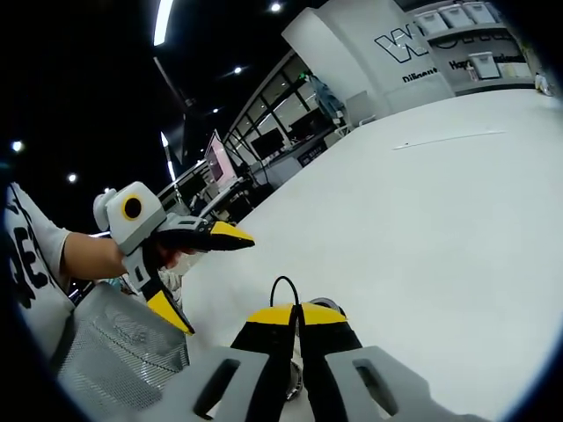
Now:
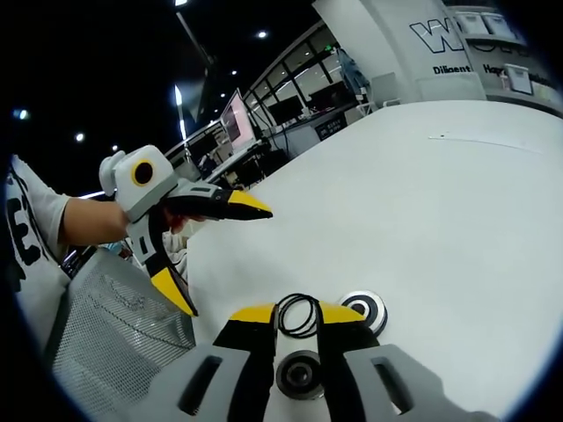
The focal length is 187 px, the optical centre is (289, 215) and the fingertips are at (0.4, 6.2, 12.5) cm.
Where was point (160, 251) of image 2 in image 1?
[155, 278]
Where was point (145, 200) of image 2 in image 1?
[137, 234]
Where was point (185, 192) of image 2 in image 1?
[173, 226]
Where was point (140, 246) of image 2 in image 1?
[136, 275]
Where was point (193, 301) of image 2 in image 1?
[189, 320]
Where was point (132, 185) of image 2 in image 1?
[123, 219]
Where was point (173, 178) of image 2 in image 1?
[161, 212]
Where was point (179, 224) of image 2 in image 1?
[172, 258]
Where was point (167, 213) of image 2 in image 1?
[160, 247]
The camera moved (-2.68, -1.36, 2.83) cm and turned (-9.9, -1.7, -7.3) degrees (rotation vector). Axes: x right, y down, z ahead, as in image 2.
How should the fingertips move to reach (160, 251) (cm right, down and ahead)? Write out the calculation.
In image 1: (155, 278)
Lens distortion: too large to triangulate
Depth ≈ 14.5 cm
Right of the camera ≈ -12.3 cm
Down from the camera ≈ 3.4 cm
Offset = (right, down, depth) − fingertips = (-12.3, 3.4, 14.5) − (0.4, 6.2, 12.5) = (-12.7, -2.8, 2.0) cm
Between the fingers? no
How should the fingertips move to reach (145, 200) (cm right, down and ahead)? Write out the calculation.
In image 1: (137, 234)
Lens distortion: too large to triangulate
Depth ≈ 15.8 cm
Right of the camera ≈ -15.7 cm
Down from the camera ≈ -1.6 cm
Offset = (right, down, depth) − fingertips = (-15.7, -1.6, 15.8) − (0.4, 6.2, 12.5) = (-16.1, -7.8, 3.3) cm
Between the fingers? no
